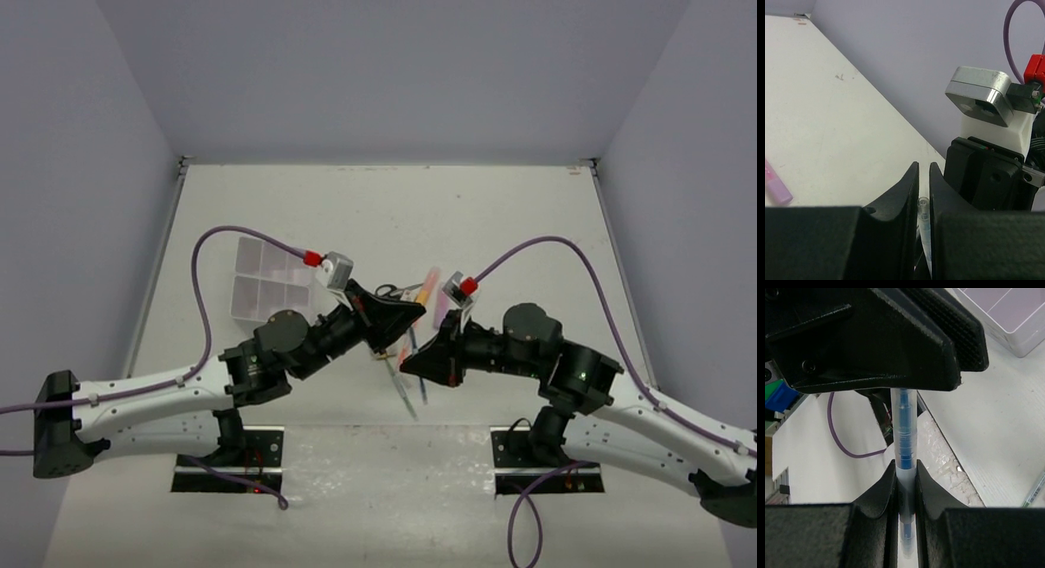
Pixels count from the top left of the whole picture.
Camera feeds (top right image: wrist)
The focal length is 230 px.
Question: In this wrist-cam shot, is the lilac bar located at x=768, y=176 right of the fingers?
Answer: nope

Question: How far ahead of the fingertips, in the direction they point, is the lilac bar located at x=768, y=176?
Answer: 0.127 m

